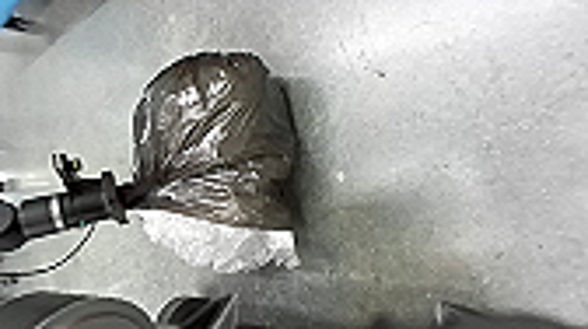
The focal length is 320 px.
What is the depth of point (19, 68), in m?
1.441
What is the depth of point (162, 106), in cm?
44.9
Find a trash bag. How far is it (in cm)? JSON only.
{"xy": [215, 141], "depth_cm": 43.7}
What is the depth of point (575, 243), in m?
0.364
